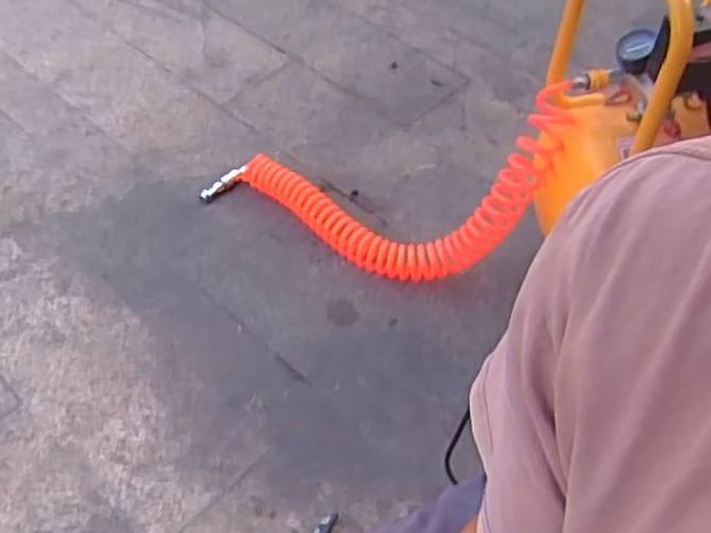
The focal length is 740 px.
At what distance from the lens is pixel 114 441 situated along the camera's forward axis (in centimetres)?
98.7

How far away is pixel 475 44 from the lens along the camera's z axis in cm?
148.5

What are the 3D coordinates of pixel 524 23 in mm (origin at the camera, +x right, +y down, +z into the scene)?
(352, -504, 1543)

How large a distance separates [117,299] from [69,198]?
0.23 meters

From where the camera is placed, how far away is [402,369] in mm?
1035

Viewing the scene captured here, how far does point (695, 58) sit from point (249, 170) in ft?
2.35

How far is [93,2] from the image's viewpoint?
62.33 inches

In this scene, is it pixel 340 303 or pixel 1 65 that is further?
pixel 1 65

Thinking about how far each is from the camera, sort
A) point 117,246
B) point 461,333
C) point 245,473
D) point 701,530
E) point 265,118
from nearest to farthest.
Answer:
point 701,530
point 245,473
point 461,333
point 117,246
point 265,118

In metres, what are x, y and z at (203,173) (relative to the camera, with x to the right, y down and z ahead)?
(-0.259, -0.158, 1.262)

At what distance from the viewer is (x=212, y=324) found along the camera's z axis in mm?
1094

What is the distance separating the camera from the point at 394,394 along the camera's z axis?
1.01 meters

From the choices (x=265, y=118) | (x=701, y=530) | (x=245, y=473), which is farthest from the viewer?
(x=265, y=118)

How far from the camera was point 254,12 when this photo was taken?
1562 mm

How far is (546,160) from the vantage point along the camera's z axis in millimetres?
972

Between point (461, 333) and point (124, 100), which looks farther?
point (124, 100)

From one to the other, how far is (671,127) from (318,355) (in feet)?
1.78

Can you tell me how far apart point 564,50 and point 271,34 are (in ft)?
2.52

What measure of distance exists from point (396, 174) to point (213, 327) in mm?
423

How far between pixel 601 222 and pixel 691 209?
3.1 centimetres

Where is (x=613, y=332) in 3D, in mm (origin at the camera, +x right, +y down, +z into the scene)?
(93, 24, 267)

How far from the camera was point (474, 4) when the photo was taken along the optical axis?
156.8cm
